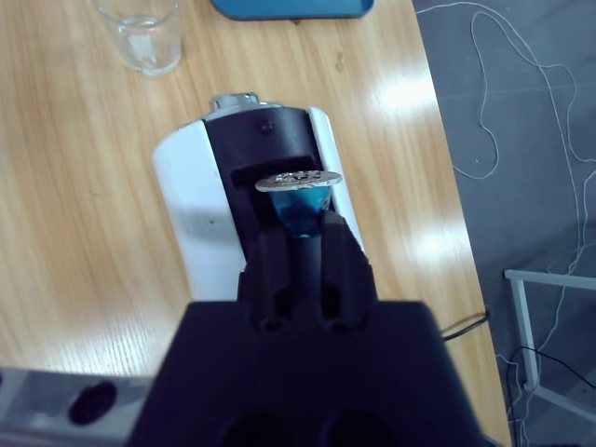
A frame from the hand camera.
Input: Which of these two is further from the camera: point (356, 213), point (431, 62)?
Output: point (431, 62)
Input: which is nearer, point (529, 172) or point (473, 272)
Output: point (473, 272)
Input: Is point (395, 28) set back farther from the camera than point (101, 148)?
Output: yep
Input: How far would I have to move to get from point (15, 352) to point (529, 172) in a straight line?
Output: 224.2 centimeters
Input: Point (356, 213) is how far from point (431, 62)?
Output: 147.7 centimeters
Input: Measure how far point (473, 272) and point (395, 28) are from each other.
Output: 41.0 centimeters
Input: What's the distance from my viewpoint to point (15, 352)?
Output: 25.4 centimeters
